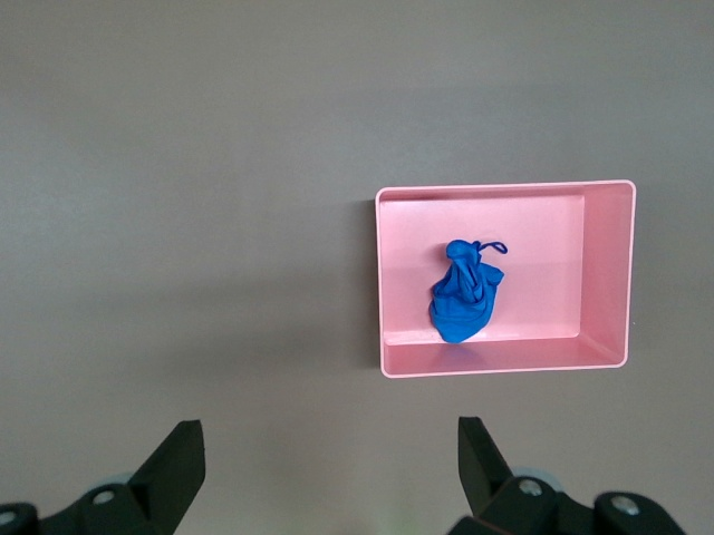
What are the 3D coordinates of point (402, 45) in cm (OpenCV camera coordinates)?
(5.7, -30.3, 57.9)

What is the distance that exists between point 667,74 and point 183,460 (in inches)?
29.10

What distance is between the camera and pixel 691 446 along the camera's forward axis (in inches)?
26.48

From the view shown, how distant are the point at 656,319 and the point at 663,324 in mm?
14

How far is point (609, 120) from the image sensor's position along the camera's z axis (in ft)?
1.962

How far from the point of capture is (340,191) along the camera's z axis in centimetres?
60.7

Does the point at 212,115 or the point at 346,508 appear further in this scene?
the point at 346,508

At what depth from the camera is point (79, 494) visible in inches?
26.26

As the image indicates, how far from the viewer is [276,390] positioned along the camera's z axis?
0.648 meters

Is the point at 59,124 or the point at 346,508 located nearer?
the point at 59,124

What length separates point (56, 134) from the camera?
58.9 centimetres

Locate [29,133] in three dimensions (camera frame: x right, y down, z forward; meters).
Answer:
(-0.454, -0.188, 0.588)

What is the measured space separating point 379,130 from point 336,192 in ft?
0.339

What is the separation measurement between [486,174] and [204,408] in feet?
1.772

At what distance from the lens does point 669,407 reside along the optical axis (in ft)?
2.173

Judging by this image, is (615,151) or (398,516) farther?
(398,516)

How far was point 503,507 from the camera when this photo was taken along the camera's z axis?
0.098m

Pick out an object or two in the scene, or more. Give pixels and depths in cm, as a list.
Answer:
- bin [502,366]: 56.7 cm
- wad [465,295]: 59.6 cm
